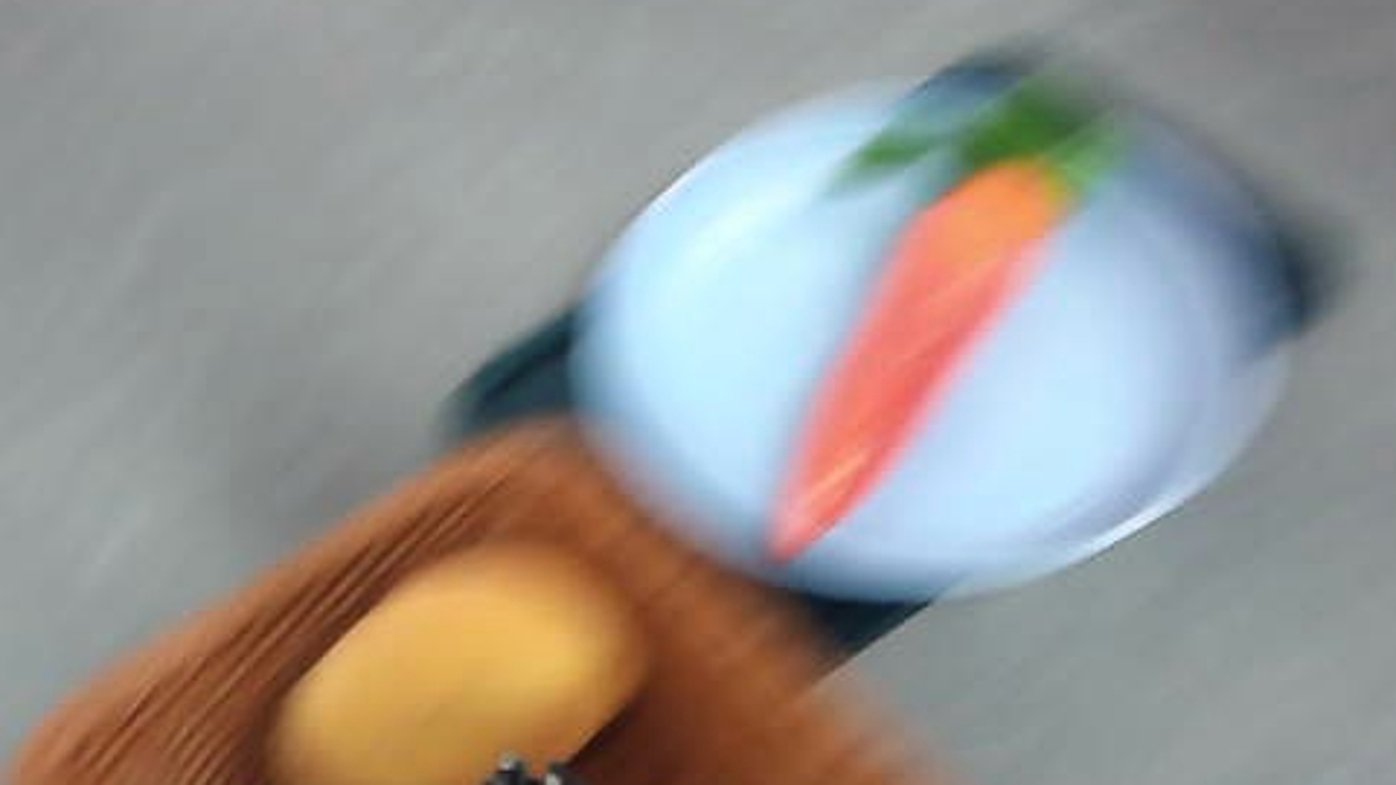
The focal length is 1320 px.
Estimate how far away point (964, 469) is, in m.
0.429
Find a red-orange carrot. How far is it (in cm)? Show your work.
Pixel: (964, 257)
Opposite edges: (858, 323), (943, 384)
Span in pixels = sqrt((943 - 858)^2 + (384 - 323)^2) = 105 px
True span: about 3.5 cm
Depth = focal length * true span / span in pixels = 1320 * 3.5 / 105 = 44.0 cm
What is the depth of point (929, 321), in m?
0.428
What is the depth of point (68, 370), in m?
0.523
